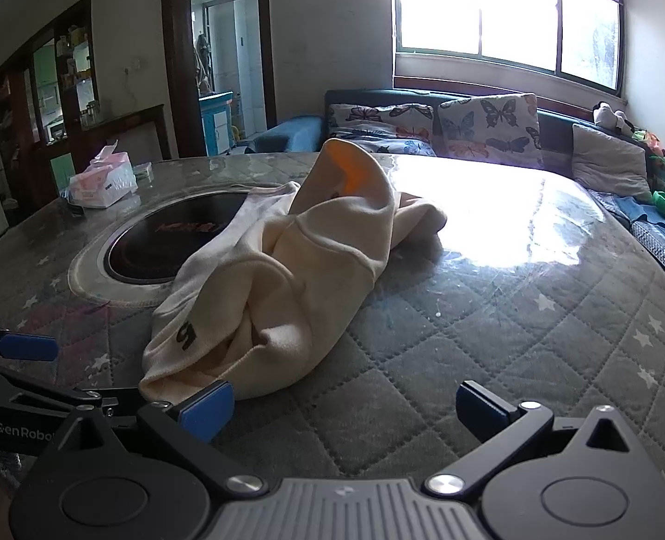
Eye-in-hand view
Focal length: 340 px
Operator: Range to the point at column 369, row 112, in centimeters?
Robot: about 183.6 centimeters
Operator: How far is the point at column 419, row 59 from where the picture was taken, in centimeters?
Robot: about 225.6 centimeters
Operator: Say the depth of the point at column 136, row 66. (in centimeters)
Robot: about 205.6 centimeters
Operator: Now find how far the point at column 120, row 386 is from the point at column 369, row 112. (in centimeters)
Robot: about 195.0 centimeters
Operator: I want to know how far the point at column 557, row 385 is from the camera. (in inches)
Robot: about 7.0 inches
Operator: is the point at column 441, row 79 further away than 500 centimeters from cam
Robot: no
